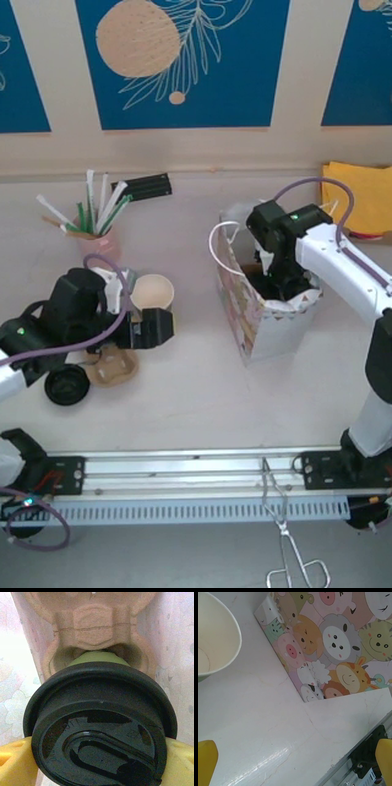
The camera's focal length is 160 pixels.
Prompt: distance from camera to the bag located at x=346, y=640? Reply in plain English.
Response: I'd say 21.6 cm.

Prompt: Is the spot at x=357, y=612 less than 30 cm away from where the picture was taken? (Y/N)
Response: Y.

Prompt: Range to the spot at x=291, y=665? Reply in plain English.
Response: It's about 31.4 cm away.

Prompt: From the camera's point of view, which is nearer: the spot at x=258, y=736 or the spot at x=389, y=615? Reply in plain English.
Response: It looks like the spot at x=389, y=615 is nearer.

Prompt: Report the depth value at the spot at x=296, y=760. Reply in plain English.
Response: Looks like 31.0 cm.

